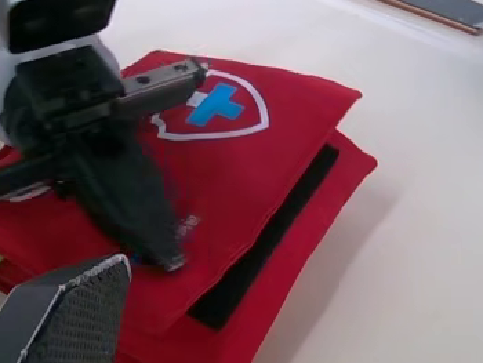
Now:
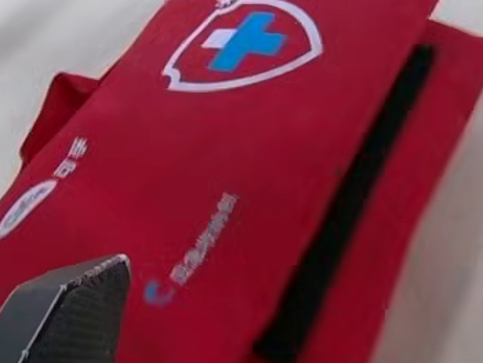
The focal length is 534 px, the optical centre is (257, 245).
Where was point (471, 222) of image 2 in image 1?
[332, 273]
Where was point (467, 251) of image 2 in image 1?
[326, 290]
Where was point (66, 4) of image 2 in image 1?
hidden
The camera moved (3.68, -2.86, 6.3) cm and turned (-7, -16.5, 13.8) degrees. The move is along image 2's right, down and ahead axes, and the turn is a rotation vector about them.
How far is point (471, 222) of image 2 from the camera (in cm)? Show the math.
Same point in image 1: (332, 273)
Lens distortion: small
Corrected for the turn = (332, 273) rotated by (7, 16.5, -13.8) degrees = (496, 167)
Parallax in y = 167 - 222 = -55 px
Pixels from centre = 167 - 245 = -78 px
Depth = (focal length × move down - pixels from centre × move ahead) / parallax = (534 × (-2.86) - (-78) × 6.3) / (-55) = (-1527.24 - (-491.4)) / (-55) = -1035.84 / (-55) = 18.8 cm
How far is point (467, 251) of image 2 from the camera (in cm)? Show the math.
Same point in image 1: (326, 290)
Lens distortion: small
Corrected for the turn = (326, 290) rotated by (7, 16.5, -13.8) degrees = (493, 187)
Parallax in y = 187 - 251 = -64 px
Pixels from centre = 187 - 245 = -58 px
Depth = (focal length × move down - pixels from centre × move ahead) / parallax = (534 × (-2.86) - (-58) × 6.3) / (-64) = (-1527.24 - (-365.4)) / (-64) = -1161.84 / (-64) = 18.2 cm
